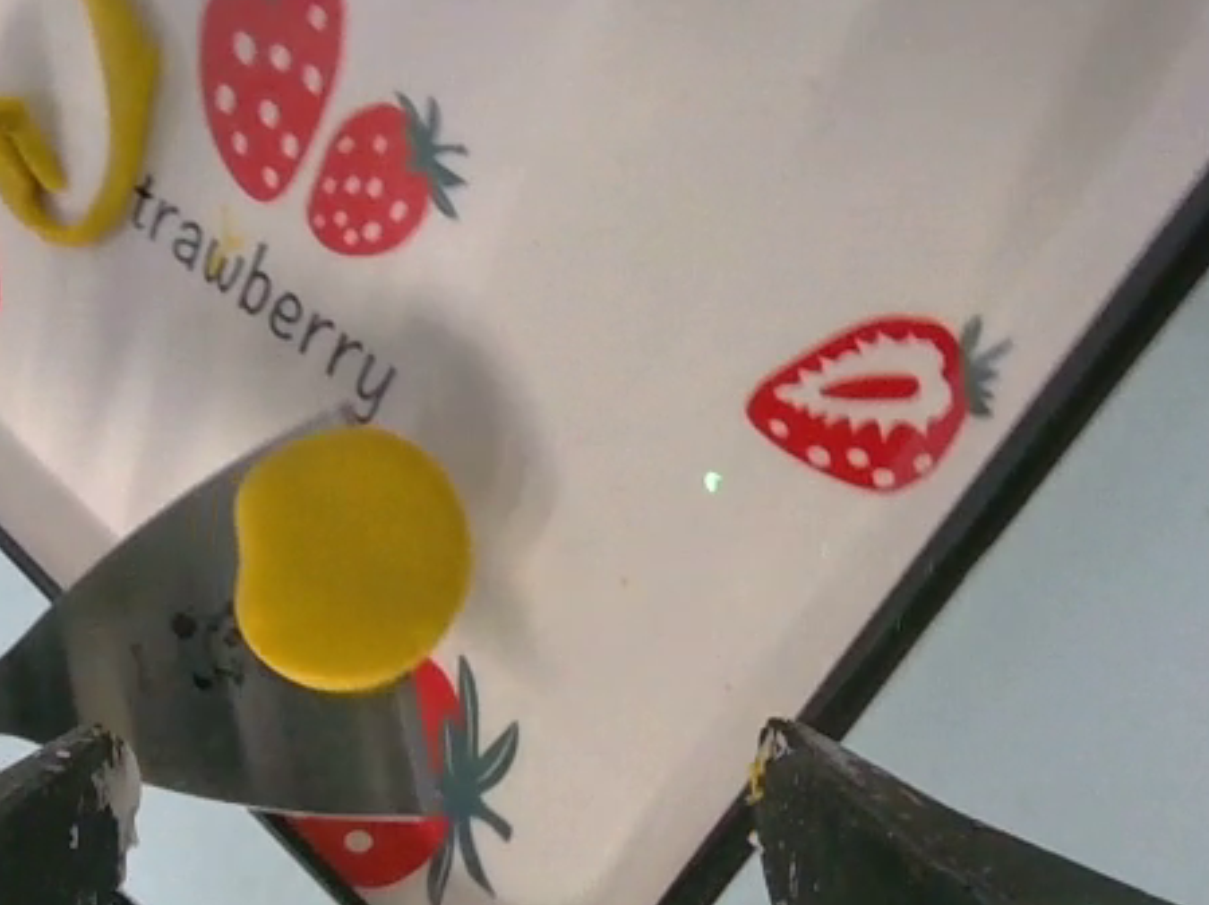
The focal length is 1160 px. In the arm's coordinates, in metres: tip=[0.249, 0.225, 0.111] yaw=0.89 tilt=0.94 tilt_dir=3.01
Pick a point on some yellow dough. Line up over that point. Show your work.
Yellow dough: pixel (350, 511)
Where the gripper would land: (725, 655)
Offset right in the image ~ -0.062 m
Offset up in the image ~ 0.029 m
Image right, in the arm's axes = (cos(yaw), sin(yaw)) = (cos(0.89), sin(0.89)) = (0.629, 0.777)
Image up, in the arm's axes = (-sin(yaw), cos(yaw)) = (-0.777, 0.629)
Move = offset right * image right + offset up * image up = -0.062 * (0.629, 0.777) + 0.029 * (-0.777, 0.629) = (-0.062, -0.030) m
Goal = tip + move = (0.249, 0.225) + (-0.062, -0.030) = (0.187, 0.195) m
Length of the move = sqrt((-0.062)**2 + (-0.030)**2) = 0.069 m
Lined up before the move (within 0.02 m)? 0.069 >= 0.02, so no
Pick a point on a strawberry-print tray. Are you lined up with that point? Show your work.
Strawberry-print tray: pixel (729, 243)
Where the gripper would land: (725, 655)
Offset right in the image ~ 0.000 m
Offset up in the image ~ 0.078 m
Image right, in the arm's axes = (cos(yaw), sin(yaw)) = (cos(0.89), sin(0.89)) = (0.629, 0.777)
Image up, in the arm's axes = (-sin(yaw), cos(yaw)) = (-0.777, 0.629)
Move = offset right * image right + offset up * image up = 0.000 * (0.629, 0.777) + 0.078 * (-0.777, 0.629) = (-0.061, 0.049) m
Goal = tip + move = (0.249, 0.225) + (-0.061, 0.049) = (0.188, 0.274) m
Length of the move = sqrt((-0.061)**2 + 0.049**2) = 0.078 m
Lined up (within 0.02 m)? 0.078 >= 0.02, so no
